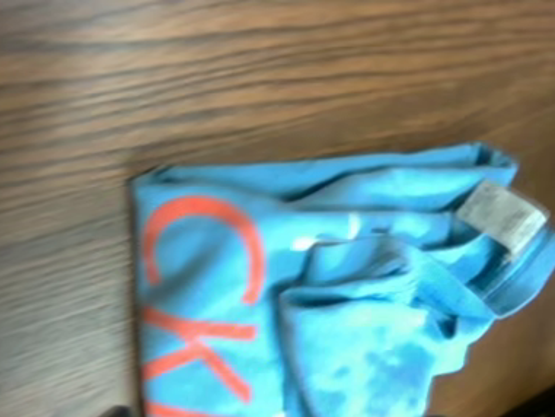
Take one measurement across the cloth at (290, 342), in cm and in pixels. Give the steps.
Physical size ~ 17.9 cm
Endpoints: (141, 353), (487, 328)
Apparent size = sqrt((487 - 141)**2 + (353 - 328)**2) = 347 px
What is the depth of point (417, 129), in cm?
26.5
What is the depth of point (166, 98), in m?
0.20
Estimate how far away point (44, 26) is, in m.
0.17
